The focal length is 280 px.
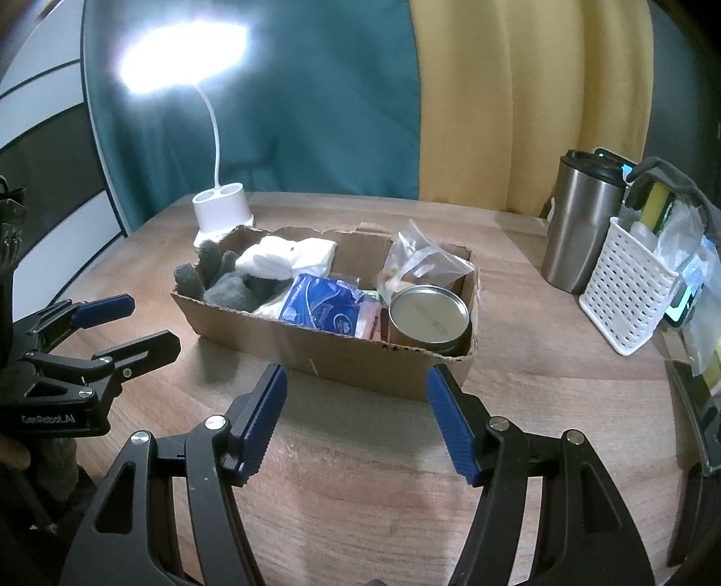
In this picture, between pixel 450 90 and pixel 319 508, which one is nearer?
pixel 319 508

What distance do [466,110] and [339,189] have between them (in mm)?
282

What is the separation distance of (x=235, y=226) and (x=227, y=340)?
0.253m

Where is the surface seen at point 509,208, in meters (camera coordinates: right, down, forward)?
(0.282, -0.160, 0.439)

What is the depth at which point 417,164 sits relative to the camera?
0.437 metres

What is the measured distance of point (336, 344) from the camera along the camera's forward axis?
173mm

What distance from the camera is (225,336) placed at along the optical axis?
22.8 cm

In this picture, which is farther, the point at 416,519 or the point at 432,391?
the point at 416,519

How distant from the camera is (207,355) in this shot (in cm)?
24.2

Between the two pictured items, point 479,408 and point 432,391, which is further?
point 432,391

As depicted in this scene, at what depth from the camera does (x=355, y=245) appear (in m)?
0.266

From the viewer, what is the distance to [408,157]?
0.432 m

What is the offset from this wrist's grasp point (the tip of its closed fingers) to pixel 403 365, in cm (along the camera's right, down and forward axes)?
(2.8, 0.7, 3.9)

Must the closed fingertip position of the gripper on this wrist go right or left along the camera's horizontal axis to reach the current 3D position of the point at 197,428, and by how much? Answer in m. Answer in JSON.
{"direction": "left", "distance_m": 0.050}

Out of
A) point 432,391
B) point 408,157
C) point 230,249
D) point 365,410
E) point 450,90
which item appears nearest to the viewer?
point 432,391

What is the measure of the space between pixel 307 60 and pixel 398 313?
44.2 centimetres

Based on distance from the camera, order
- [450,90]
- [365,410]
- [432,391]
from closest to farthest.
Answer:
[432,391] → [365,410] → [450,90]

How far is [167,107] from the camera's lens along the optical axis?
16.53 inches

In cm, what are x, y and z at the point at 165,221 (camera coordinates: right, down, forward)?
(-44.0, -17.1, 51.1)

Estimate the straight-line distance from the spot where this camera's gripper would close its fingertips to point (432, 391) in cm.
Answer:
3.7

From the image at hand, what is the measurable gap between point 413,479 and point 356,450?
0.046 meters

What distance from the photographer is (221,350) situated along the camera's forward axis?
24.6cm

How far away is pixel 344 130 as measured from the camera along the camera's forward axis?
1.382ft

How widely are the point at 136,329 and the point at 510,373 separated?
1.371ft

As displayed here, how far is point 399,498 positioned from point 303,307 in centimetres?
15.5

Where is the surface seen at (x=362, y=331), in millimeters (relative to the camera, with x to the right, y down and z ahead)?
(5, 27, 208)

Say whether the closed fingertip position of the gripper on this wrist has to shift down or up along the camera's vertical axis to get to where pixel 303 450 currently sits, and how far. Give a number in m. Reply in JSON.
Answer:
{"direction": "down", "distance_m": 0.076}
